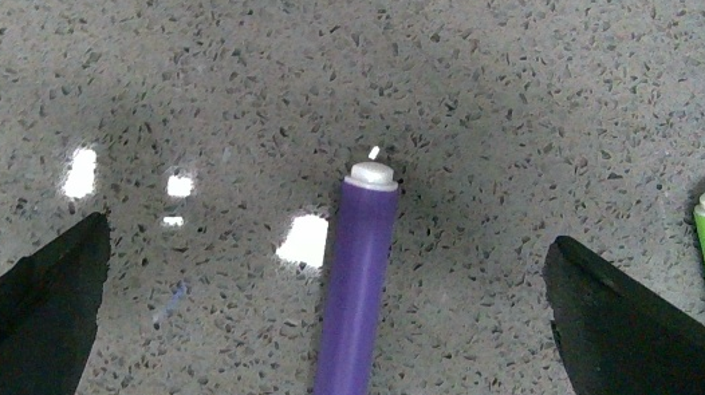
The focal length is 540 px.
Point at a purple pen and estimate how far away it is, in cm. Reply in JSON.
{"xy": [370, 192], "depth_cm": 14.2}
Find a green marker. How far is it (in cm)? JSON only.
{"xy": [701, 212], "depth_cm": 15.8}
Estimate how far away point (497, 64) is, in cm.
15.9
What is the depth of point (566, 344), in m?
0.091
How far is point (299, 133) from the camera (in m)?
0.153
